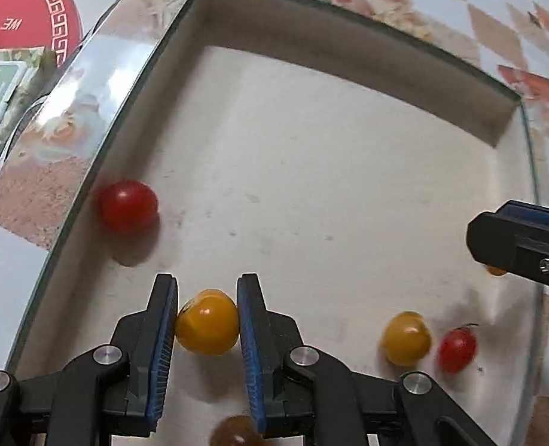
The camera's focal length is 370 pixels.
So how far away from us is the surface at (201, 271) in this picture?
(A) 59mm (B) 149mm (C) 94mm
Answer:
B
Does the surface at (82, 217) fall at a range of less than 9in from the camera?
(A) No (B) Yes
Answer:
B
